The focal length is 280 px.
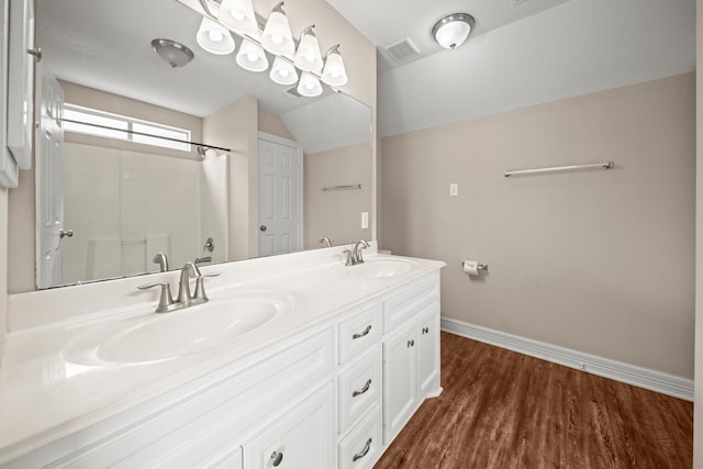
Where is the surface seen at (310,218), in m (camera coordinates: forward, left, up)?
(1.60, 0.24, 0.10)

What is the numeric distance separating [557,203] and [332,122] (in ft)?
5.86

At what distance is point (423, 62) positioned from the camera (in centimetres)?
217

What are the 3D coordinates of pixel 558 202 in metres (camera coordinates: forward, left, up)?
(2.10, -1.57, 0.24)

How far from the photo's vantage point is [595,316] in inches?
78.8

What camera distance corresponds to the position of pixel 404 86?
7.93 feet

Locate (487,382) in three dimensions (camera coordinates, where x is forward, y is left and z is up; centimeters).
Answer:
(188, -92, -100)

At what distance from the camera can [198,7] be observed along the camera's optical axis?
3.50ft

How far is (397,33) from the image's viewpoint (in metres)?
1.89

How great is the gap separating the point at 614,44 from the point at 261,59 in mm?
2117

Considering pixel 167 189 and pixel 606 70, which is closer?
pixel 167 189

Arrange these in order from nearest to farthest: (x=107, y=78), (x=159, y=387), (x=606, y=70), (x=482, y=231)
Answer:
(x=159, y=387) < (x=107, y=78) < (x=606, y=70) < (x=482, y=231)

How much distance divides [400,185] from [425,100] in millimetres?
840

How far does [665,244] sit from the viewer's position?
1754mm

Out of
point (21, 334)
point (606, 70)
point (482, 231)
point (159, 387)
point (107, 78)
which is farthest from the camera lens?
point (482, 231)

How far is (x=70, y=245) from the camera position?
83 centimetres

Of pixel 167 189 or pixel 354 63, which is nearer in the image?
pixel 167 189

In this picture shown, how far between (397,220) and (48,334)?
8.68 ft

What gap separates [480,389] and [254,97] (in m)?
2.16

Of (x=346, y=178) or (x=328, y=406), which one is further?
(x=346, y=178)

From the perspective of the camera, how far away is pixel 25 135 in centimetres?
57

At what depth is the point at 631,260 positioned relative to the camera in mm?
1863

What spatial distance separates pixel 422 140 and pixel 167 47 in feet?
7.43
